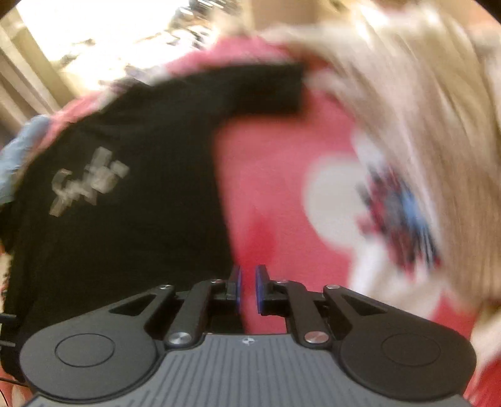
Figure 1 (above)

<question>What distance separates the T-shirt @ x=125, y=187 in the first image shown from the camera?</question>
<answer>around 275 mm</answer>
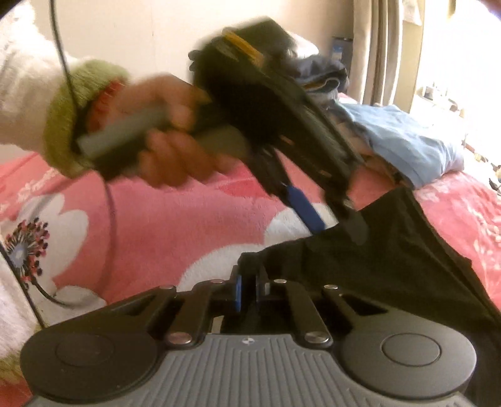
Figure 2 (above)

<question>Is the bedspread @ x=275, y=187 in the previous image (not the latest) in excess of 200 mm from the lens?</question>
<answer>yes</answer>
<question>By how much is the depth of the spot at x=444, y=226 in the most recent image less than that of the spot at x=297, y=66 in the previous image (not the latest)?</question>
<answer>113 mm</answer>
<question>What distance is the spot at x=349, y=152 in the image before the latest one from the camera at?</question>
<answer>around 254 mm</answer>
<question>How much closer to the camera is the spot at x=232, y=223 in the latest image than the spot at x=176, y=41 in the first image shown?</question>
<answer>1212 mm</answer>
